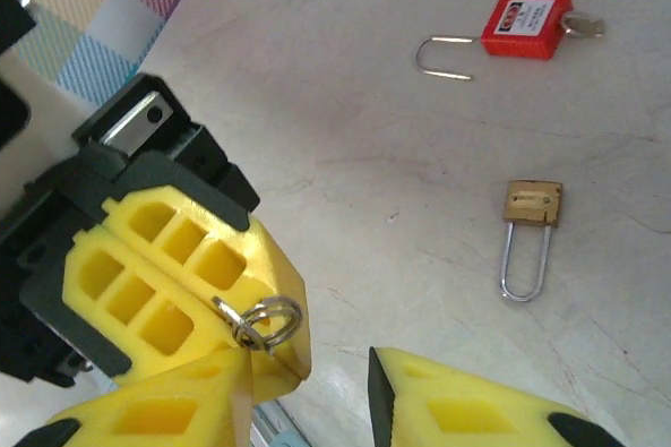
With the camera turning leftward, would whatever is at the centre of the current view leave the shot earlier or later than the red square padlock at [526, 25]?
Later.

Suppose someone nudged the small brass padlock at [533, 206] farther from the gripper. In the camera's view, would it shift right or left?
Right.

Sliding a ruler held flat across the picture from its bottom edge upward, which of the red square padlock at [526, 25] or the small brass padlock at [533, 206] does the ruler reach first?
The small brass padlock.

In a list sorted by increasing x-coordinate, would an object exactly at the image centre come after or before the small brass padlock at [533, 206]?
Before.

